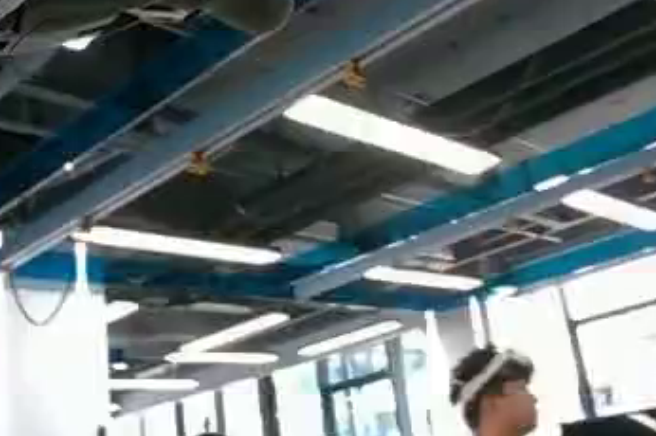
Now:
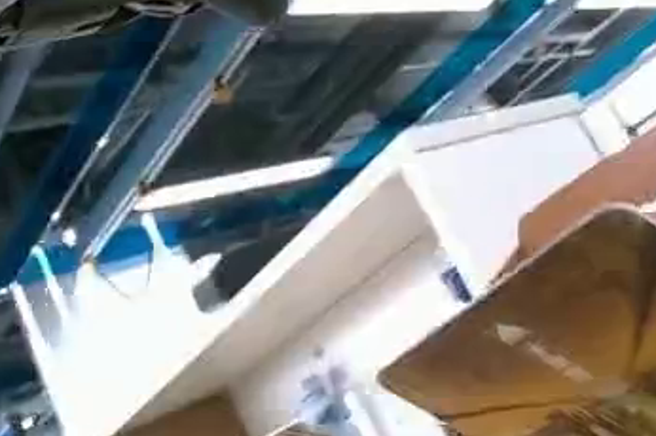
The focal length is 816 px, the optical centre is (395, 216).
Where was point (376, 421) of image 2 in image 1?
out of view
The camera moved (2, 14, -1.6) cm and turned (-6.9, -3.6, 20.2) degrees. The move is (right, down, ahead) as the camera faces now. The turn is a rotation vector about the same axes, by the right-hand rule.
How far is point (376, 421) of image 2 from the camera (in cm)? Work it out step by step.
Match in image 1: out of view, so can't triangulate
Depth by eye ≈ 85.9 cm
